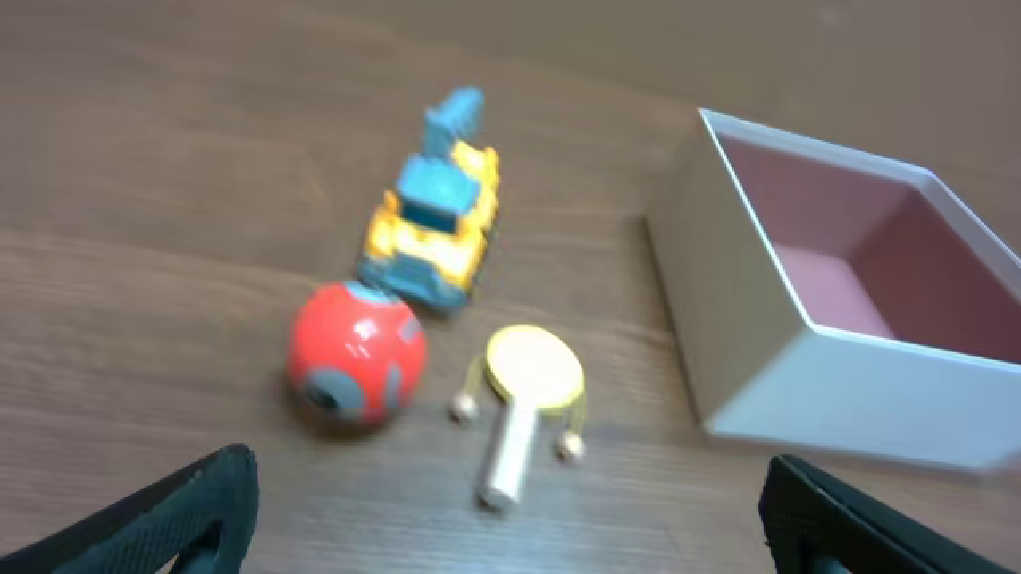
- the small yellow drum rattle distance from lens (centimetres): 26.9
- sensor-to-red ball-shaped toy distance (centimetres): 20.1
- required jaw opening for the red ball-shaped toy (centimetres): 5.3
